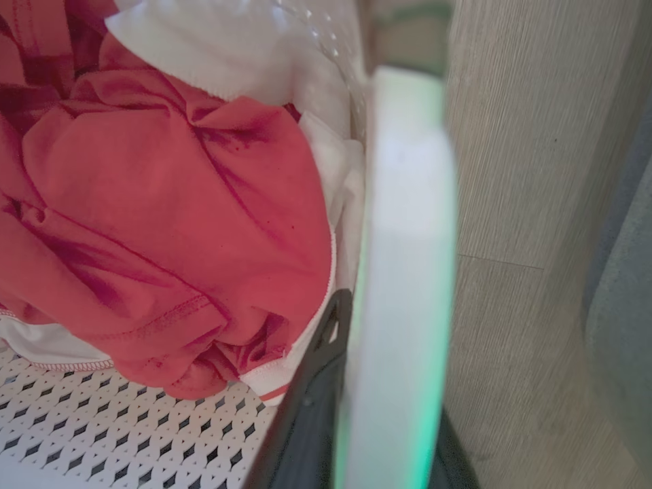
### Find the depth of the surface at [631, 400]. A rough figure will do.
15 centimetres

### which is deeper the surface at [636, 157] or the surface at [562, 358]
the surface at [562, 358]

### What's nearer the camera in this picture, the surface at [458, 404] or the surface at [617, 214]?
the surface at [617, 214]

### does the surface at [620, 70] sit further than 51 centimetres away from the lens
no

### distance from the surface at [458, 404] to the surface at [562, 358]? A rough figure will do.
12 centimetres

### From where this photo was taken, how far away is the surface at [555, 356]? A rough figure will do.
33 centimetres

